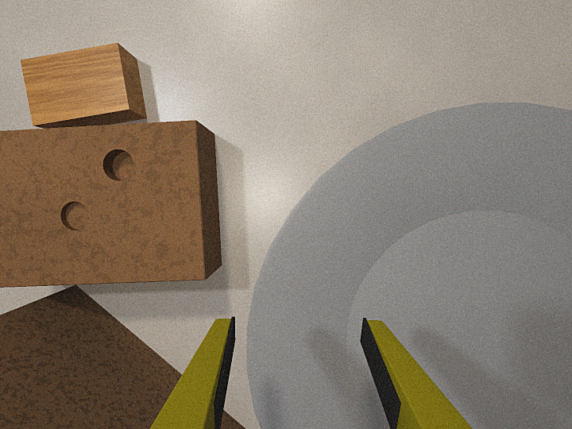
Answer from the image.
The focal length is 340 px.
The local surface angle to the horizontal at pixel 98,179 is 0°.
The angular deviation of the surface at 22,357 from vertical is 0°.
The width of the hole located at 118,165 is 1.5cm.
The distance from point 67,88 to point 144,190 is 7.2cm.
